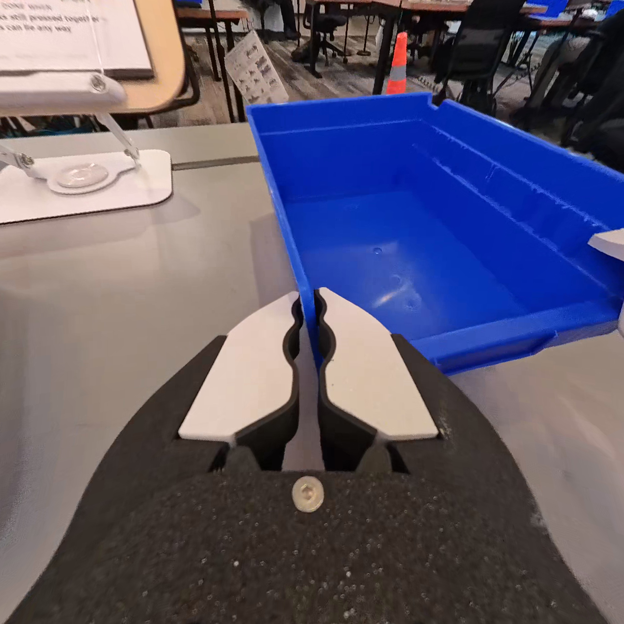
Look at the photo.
| the white stand at column 84, row 182 distance to camera | 35 cm |
| point column 592, row 29 distance to camera | 202 cm |
| the printed instruction sheet at column 67, row 33 distance to camera | 23 cm |
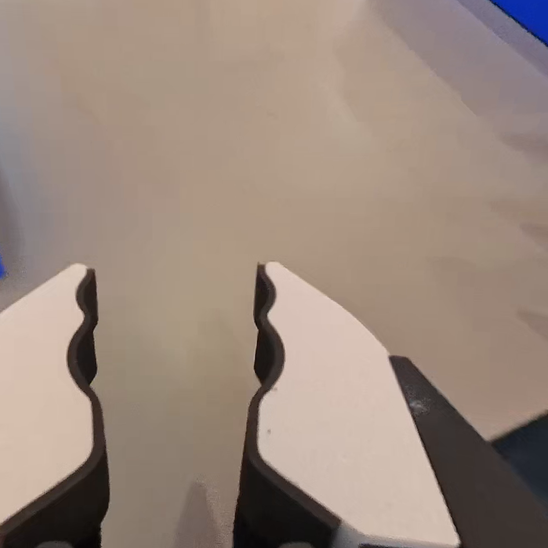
| the bare grey counter at column 166, row 119 distance to camera | 31 cm |
| point column 122, row 319 distance to camera | 22 cm |
| point column 512, row 26 distance to camera | 47 cm |
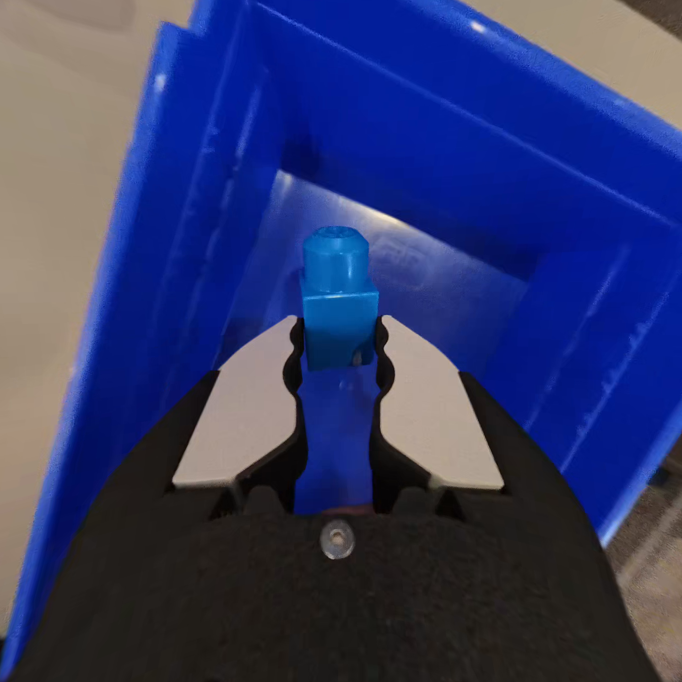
| the open blue bin at column 480, row 155 distance to camera | 12 cm |
| point column 653, row 639 distance to camera | 134 cm |
| point column 227, row 244 distance to camera | 15 cm |
